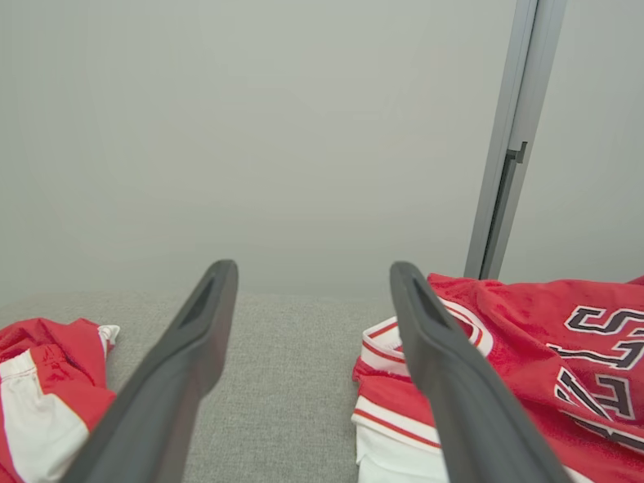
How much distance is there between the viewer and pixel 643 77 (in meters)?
0.585

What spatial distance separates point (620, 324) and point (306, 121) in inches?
19.51

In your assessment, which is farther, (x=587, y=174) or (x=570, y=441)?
(x=587, y=174)

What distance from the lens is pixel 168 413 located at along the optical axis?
6.6 cm

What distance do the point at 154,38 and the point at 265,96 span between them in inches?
7.19

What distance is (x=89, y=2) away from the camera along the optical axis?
58.3cm

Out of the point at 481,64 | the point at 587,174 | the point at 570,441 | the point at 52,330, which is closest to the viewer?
the point at 570,441

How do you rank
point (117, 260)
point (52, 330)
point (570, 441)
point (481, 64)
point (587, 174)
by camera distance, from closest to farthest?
point (570, 441) < point (52, 330) < point (481, 64) < point (587, 174) < point (117, 260)

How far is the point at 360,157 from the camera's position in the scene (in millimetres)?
650

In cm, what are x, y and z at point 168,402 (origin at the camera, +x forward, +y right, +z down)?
(6.8, -2.6, 2.7)

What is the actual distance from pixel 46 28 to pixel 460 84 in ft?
2.080

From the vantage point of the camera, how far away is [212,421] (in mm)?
263

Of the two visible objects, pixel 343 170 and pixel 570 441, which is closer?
pixel 570 441

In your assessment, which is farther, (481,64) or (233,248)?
(233,248)

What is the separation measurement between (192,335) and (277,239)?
0.632m

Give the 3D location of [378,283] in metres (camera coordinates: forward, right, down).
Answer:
(0.730, 0.105, 0.079)

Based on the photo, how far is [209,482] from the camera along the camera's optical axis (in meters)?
0.222

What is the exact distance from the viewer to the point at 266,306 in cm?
42.5

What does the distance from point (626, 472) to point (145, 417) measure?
10.12 inches

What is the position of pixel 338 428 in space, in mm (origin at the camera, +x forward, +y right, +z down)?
(259, 11, 123)

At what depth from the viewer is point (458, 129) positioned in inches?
24.75

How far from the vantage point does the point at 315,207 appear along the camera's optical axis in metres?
0.685

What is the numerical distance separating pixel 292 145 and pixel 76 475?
622mm
